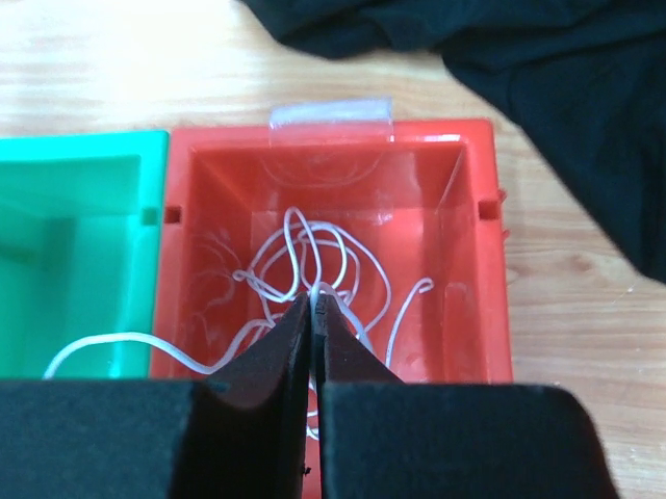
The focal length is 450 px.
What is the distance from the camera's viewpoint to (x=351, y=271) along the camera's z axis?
22.7 cm

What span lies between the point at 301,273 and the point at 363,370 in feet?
0.478

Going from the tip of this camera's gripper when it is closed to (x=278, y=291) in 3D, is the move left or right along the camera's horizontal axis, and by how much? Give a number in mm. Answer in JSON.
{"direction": "left", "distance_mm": 22}

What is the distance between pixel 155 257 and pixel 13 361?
5.36 inches

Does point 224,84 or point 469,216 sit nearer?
point 469,216

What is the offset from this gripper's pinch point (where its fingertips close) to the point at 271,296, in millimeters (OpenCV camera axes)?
(-26, 5, 74)

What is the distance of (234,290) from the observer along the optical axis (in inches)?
8.21

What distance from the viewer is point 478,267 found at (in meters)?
0.148

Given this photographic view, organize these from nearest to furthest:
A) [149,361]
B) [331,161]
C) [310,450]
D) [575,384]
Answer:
[310,450] → [149,361] → [331,161] → [575,384]

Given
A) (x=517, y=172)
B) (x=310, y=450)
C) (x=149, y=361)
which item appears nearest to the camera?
(x=310, y=450)

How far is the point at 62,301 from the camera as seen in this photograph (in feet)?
0.790

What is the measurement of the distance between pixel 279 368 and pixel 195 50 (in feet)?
0.800

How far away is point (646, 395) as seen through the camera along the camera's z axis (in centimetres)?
20.4

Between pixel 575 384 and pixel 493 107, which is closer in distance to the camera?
pixel 575 384

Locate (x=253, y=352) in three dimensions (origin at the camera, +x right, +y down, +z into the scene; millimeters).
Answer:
(-17, 22, 93)

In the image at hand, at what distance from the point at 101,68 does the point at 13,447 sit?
11.75 inches

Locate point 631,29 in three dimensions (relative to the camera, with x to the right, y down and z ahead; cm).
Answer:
(14.6, -10.8, 21.5)

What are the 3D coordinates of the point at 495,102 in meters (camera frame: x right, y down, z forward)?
(0.087, -0.078, 0.236)

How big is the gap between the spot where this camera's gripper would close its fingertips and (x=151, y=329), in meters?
0.059

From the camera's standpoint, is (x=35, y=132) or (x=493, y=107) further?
(x=35, y=132)

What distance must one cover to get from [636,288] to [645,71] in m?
0.112

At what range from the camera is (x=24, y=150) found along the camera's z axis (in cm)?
17.5

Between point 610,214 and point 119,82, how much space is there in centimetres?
28.2

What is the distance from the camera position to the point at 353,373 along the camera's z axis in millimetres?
82

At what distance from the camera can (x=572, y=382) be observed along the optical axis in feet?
0.685

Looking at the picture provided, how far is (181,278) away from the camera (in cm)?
15.8

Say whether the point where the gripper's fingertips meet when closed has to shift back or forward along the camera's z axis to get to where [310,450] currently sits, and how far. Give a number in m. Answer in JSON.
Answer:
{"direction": "back", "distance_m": 0.098}
